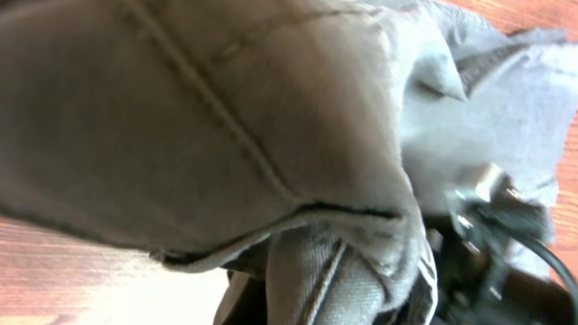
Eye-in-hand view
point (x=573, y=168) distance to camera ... 15.3in.
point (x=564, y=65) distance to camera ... 13.3in.
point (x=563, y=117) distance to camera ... 14.2in.
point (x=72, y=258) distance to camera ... 9.8in.
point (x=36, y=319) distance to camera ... 10.0in.
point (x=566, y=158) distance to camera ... 15.0in.
